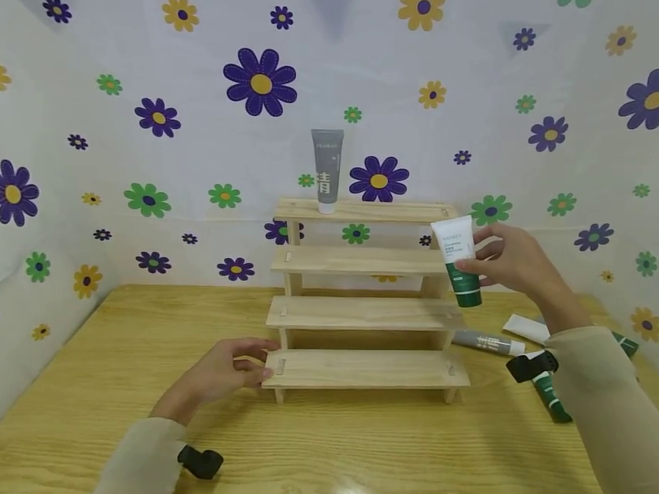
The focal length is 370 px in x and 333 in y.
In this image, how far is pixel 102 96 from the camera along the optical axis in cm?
56.1

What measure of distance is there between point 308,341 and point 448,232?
1.023 ft

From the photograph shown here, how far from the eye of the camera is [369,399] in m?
0.55

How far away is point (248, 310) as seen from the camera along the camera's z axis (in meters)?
0.73

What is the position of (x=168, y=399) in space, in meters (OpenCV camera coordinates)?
(-0.183, 0.194, 0.444)

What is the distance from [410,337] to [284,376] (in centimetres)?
21.6

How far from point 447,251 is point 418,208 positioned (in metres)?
0.14

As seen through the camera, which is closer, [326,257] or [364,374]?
[364,374]

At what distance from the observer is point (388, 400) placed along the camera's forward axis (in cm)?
54.4

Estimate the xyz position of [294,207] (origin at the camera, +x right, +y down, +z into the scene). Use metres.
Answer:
(-0.054, -0.070, 0.608)

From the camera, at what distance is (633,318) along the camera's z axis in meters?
0.63

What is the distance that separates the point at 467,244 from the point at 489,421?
288 millimetres

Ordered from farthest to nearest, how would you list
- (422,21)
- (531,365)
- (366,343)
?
(366,343) > (422,21) > (531,365)

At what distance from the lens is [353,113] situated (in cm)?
55.4

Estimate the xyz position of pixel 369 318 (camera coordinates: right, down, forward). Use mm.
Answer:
(61, 119, 554)

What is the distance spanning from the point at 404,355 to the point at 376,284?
0.719ft

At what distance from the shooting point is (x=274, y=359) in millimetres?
561

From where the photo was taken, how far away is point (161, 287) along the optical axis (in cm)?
78.7

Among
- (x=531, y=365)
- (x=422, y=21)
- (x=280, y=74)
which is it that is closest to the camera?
(x=531, y=365)

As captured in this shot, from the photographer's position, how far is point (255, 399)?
55.7 cm

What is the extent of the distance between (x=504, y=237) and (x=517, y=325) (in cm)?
29.8

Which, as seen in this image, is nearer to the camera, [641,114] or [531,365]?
[531,365]

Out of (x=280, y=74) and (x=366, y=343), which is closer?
(x=280, y=74)
